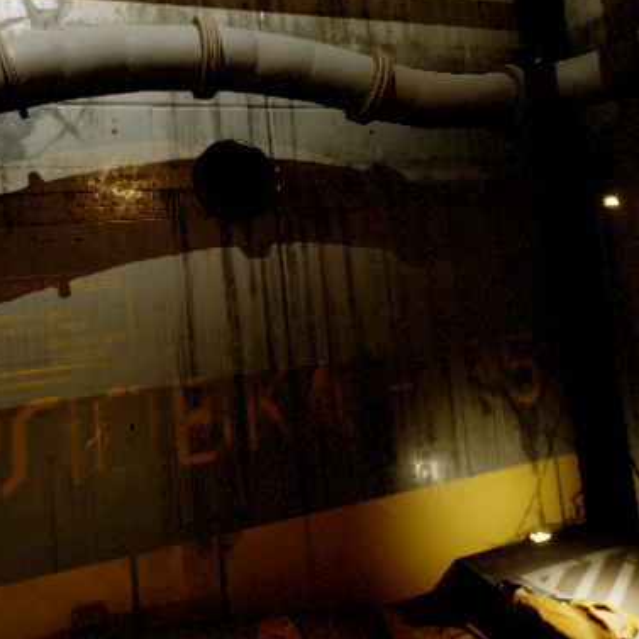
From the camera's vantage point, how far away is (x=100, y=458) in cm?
482

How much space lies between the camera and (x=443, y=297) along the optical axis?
244 inches

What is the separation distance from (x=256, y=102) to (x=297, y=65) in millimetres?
1220

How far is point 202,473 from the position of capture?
204 inches

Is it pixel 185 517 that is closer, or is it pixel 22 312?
pixel 22 312

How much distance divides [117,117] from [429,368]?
162 inches

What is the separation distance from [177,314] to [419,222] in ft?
9.31

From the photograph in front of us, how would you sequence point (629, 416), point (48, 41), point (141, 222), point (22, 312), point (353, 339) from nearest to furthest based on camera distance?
1. point (48, 41)
2. point (22, 312)
3. point (141, 222)
4. point (353, 339)
5. point (629, 416)

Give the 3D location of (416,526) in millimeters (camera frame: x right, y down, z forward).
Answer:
(938, 2037, 6118)

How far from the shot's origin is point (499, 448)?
6.53 m

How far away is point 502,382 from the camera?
6534 millimetres

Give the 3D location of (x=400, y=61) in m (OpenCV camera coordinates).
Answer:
(0.92, -2.96, 5.92)

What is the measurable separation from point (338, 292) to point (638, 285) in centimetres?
316

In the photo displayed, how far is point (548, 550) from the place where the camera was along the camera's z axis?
640 centimetres

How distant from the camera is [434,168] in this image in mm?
6121

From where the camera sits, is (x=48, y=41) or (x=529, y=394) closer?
(x=48, y=41)

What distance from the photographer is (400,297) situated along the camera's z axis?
5.99 metres

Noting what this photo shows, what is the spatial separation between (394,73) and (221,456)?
12.5 feet

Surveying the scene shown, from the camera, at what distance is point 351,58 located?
433cm

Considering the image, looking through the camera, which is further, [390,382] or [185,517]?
[390,382]

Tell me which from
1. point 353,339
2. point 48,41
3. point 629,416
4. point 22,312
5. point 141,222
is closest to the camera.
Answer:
point 48,41

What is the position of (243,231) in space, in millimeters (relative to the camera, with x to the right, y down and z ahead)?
(-770, -900, 5250)

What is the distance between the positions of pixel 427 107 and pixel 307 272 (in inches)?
76.9
